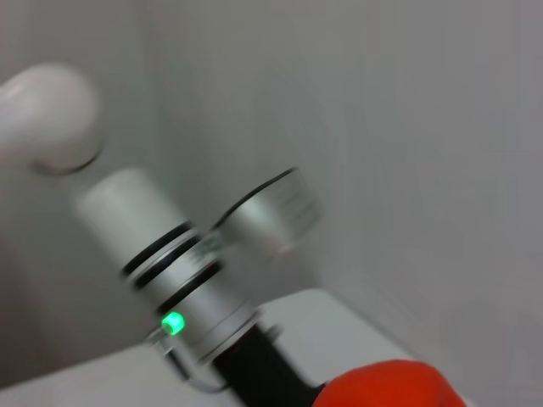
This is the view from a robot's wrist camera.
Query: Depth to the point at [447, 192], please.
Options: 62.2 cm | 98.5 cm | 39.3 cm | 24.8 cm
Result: 62.2 cm
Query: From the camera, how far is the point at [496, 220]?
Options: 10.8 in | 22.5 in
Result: 22.5 in
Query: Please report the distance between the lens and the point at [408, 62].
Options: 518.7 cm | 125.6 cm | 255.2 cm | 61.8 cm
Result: 61.8 cm
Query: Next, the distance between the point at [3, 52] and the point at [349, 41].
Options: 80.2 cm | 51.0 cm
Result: 80.2 cm
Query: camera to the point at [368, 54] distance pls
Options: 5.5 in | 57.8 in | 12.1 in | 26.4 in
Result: 26.4 in
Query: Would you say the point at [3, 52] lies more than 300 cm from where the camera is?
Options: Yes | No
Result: No
